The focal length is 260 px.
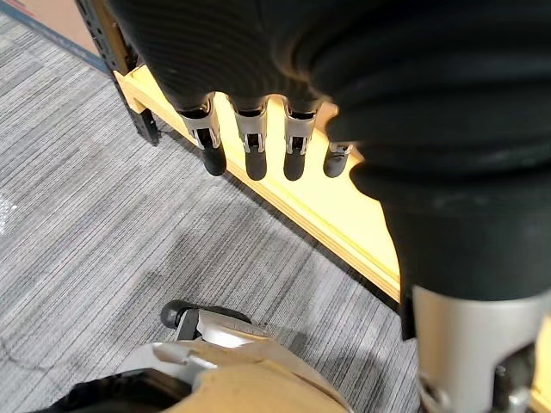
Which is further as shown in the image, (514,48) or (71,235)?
(71,235)

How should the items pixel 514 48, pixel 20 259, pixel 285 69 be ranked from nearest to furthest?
1. pixel 514 48
2. pixel 285 69
3. pixel 20 259

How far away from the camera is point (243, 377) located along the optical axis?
156 millimetres

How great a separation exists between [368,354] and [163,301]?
1.501ft

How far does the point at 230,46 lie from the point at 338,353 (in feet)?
2.062

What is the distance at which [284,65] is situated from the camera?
0.216 feet

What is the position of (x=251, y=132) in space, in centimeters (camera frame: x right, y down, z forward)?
(-1.8, -4.7, 14.9)

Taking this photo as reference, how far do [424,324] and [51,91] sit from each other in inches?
32.14

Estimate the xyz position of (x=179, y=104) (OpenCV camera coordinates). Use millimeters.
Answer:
(-39, -42, 98)

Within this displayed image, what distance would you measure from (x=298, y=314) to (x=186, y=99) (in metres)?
0.548

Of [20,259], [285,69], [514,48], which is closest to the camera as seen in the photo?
[514,48]

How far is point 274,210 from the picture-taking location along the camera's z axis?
61.2 cm

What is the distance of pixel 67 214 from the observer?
51.8 centimetres

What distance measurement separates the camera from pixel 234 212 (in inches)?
23.20

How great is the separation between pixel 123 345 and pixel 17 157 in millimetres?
441

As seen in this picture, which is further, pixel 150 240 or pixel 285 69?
pixel 150 240

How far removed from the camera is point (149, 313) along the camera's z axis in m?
0.508

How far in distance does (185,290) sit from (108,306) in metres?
0.141

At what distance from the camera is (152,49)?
2.65 inches

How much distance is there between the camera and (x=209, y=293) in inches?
21.17

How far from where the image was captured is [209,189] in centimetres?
58.9

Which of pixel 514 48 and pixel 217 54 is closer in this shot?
pixel 514 48

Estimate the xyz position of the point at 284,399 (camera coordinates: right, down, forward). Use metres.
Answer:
(0.001, 0.102, 0.144)
